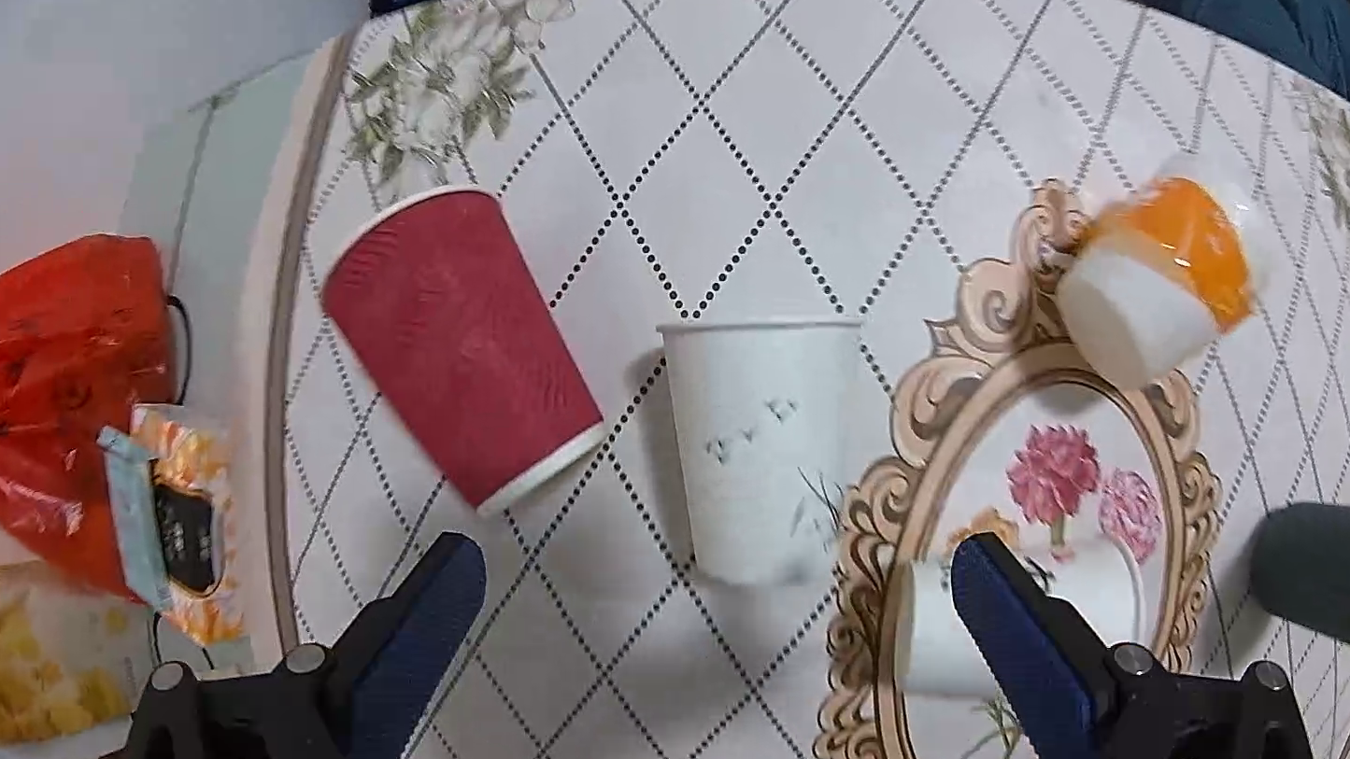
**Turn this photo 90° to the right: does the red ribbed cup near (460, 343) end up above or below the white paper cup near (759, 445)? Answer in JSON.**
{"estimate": "above"}

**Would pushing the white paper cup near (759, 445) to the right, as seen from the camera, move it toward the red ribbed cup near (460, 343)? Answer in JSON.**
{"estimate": "no"}

